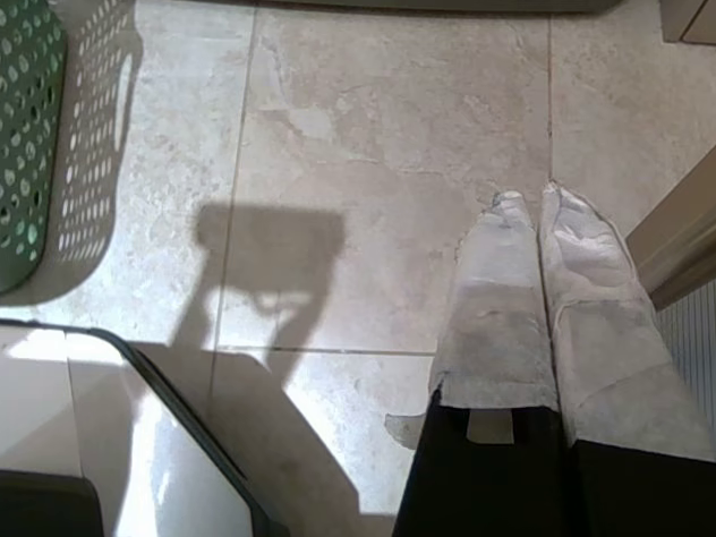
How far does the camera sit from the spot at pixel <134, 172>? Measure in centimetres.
Depth: 81.0 centimetres.
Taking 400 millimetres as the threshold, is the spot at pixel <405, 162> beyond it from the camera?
yes
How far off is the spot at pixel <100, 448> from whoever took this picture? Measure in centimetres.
Looks like 49.6 centimetres.
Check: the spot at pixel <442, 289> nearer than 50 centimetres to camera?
no
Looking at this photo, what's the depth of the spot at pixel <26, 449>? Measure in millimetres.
Somewhere near 499 millimetres.
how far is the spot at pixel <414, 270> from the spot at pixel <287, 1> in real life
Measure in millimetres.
Roughly 334 millimetres.
